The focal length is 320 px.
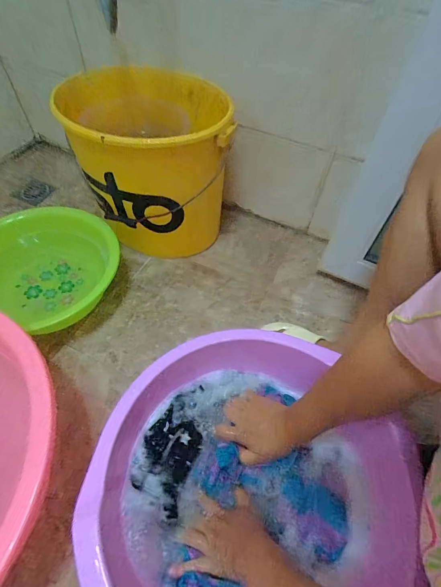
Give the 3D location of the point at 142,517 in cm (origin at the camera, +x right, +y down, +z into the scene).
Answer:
(-10.3, 29.7, 42.0)

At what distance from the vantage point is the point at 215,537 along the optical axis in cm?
43.6

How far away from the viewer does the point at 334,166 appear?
0.697 m

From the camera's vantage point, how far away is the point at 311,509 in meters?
0.445

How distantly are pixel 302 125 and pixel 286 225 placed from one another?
0.476 metres

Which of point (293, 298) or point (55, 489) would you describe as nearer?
point (55, 489)

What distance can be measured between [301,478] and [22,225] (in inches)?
28.04

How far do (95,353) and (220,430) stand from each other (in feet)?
1.007

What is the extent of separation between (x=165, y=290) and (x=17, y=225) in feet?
1.103

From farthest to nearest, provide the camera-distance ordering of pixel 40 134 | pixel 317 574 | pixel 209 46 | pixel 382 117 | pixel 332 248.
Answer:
pixel 40 134, pixel 332 248, pixel 209 46, pixel 382 117, pixel 317 574

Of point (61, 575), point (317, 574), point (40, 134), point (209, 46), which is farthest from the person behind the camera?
point (40, 134)

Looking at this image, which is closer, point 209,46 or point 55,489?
point 55,489

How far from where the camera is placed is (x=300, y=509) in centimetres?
44.6

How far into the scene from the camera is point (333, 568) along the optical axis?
39.6cm

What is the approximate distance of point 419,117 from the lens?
570mm

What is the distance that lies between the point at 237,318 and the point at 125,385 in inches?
10.60

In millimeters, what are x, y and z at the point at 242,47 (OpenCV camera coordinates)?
(43, -477, 616)

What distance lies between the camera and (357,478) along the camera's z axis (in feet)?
1.505

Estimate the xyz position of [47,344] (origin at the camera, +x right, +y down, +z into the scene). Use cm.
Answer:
(-35.1, 10.4, 64.5)

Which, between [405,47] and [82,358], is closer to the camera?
[405,47]

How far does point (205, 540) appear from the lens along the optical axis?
433mm

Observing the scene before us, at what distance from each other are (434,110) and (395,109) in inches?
2.83

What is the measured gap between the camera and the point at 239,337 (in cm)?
49.3
